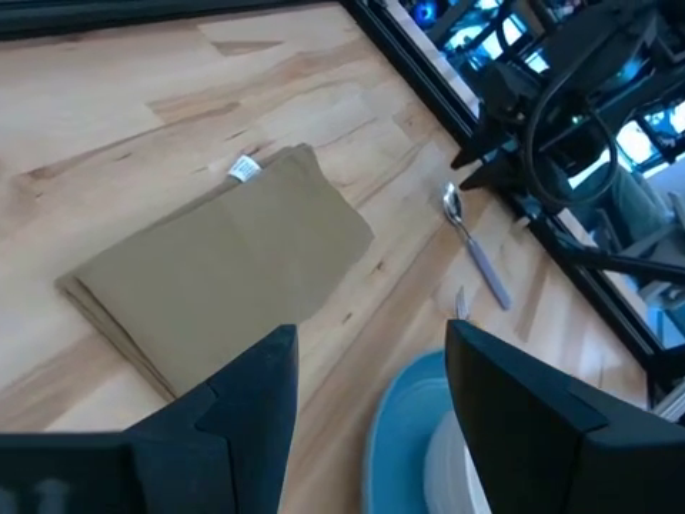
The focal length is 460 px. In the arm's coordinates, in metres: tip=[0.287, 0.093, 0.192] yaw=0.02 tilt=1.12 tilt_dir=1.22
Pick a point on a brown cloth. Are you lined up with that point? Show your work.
Brown cloth: pixel (231, 270)
Spot straight below the gripper: (120, 487)
Offset right in the image ≈ 0.034 m
Offset up in the image ≈ 0.139 m
Image right, in the arm's axes = (cos(yaw), sin(yaw)) = (cos(0.02), sin(0.02)) = (1.000, 0.020)
Image up, in the arm's axes = (-sin(yaw), cos(yaw)) = (-0.020, 1.000)
Move = offset right · image right + offset up · image up = 0.034 · (1.000, 0.020) + 0.139 · (-0.020, 1.000) = (0.031, 0.140) m
Target = tip + move = (0.287, 0.093) + (0.031, 0.140) = (0.318, 0.233) m
Length of the move = √(0.031² + 0.140²) = 0.143 m
Lined up (within 0.02 m)? 0.143 ≥ 0.02, so no
